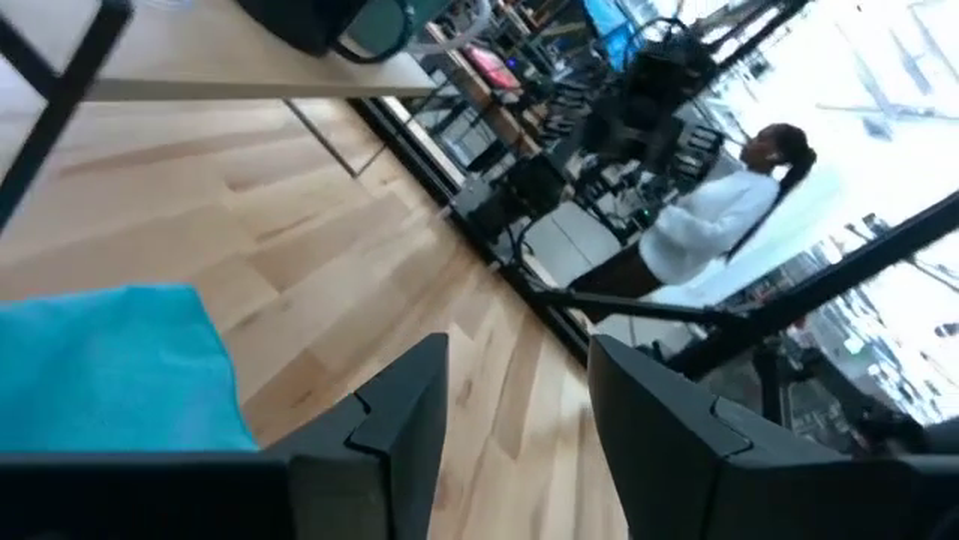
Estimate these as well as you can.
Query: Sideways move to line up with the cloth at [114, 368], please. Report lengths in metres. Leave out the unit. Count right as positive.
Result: -0.200
